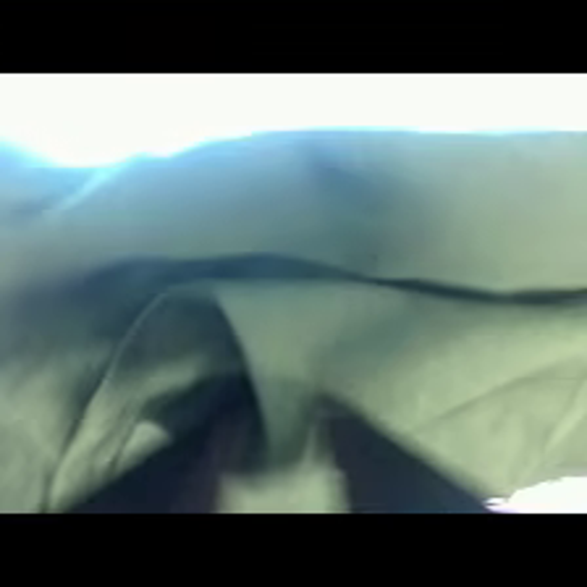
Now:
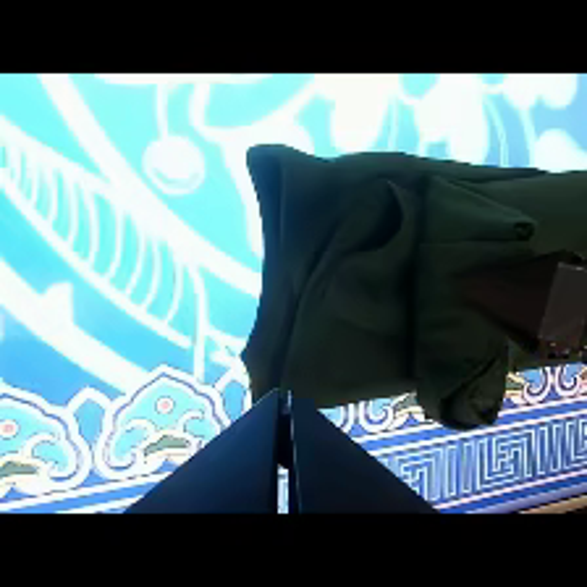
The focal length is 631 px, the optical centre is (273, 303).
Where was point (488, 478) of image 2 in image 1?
out of view
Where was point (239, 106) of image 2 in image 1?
out of view
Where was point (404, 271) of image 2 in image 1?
out of view
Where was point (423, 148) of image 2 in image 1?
out of view
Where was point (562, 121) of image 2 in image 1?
out of view
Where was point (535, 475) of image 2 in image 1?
out of view
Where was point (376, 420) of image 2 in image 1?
out of view
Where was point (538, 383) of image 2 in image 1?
out of view
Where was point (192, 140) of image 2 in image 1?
out of view
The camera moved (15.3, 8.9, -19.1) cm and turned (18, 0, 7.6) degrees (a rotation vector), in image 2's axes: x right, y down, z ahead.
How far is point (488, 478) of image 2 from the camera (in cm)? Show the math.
Match in image 1: out of view, so can't triangulate
Depth ~ 57.7 cm
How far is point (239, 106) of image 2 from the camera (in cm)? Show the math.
Match in image 1: out of view, so can't triangulate
Depth ~ 42.5 cm
